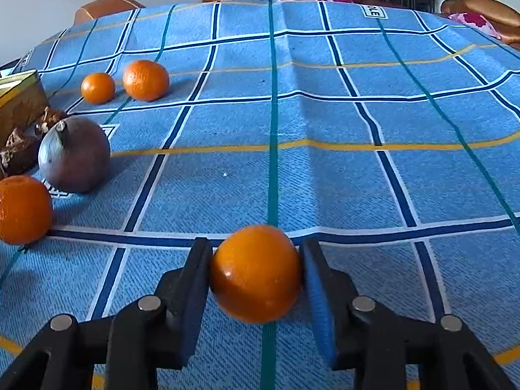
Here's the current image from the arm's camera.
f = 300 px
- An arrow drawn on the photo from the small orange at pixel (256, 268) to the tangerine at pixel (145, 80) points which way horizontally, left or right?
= left
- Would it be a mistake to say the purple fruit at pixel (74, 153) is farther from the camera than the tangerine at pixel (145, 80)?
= yes
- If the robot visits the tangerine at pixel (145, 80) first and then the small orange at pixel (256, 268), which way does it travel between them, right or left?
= right
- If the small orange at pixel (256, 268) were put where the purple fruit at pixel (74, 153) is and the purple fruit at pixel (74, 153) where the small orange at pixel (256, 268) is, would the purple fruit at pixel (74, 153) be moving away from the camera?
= no
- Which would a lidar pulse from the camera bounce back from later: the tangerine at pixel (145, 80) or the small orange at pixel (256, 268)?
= the tangerine
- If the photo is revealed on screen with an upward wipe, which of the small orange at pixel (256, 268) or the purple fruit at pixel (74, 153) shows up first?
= the small orange
